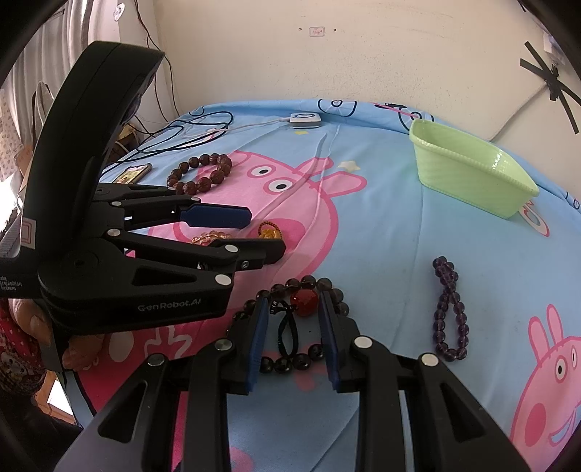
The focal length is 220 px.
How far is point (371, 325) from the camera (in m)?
0.12
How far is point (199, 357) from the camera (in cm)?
6.5
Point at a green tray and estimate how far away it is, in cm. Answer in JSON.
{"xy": [458, 164], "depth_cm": 16.2}
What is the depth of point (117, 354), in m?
0.11
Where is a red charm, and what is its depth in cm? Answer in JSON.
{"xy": [305, 298], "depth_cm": 12.4}
